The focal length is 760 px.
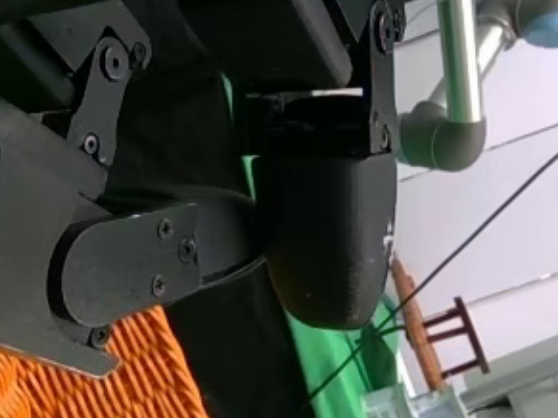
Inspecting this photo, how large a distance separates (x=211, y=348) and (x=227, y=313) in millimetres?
47

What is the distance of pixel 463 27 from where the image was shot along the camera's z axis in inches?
57.38

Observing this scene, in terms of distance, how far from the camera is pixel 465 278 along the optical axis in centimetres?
214.7

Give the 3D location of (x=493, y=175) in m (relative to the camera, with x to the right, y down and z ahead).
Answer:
(0.615, -0.098, 2.141)

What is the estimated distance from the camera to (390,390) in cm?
102.1

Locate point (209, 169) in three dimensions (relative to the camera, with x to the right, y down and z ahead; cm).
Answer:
(-8.4, -4.9, 92.1)

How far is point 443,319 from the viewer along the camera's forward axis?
4.234ft

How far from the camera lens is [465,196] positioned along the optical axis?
84.85 inches

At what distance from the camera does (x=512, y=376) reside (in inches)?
63.17

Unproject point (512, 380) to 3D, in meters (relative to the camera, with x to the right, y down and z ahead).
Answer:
(0.485, 0.353, 1.582)

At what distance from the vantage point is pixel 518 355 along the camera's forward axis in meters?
1.69

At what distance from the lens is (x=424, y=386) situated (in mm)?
1272

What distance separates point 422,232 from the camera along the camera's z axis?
2176 millimetres
